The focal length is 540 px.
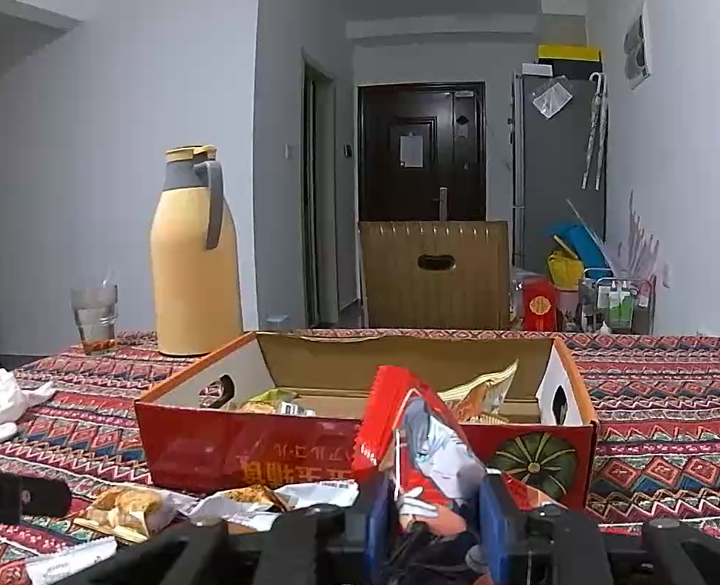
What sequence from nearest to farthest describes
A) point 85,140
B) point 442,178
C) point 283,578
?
1. point 283,578
2. point 85,140
3. point 442,178

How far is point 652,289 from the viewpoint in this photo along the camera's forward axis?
79.16 inches

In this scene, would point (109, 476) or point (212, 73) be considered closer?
point (109, 476)

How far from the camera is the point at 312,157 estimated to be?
13.267 ft

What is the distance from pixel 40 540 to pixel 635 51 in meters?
2.660

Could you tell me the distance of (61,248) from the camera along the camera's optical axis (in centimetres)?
333.4

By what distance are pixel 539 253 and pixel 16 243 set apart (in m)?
3.649

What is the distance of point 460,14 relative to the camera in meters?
4.305

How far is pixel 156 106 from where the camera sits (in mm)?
3034

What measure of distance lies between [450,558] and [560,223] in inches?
126.02

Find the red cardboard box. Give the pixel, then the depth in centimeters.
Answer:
[259,452], 35.3 centimeters

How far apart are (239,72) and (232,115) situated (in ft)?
0.844

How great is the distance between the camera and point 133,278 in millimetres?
3245

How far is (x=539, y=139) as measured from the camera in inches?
119.12

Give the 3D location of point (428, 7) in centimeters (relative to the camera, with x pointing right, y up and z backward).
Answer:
(50.3, 248.7, -419.6)

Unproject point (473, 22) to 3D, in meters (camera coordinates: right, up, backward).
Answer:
(0.923, 2.434, -4.318)

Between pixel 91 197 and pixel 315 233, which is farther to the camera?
pixel 315 233

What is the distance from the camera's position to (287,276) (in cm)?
354.4
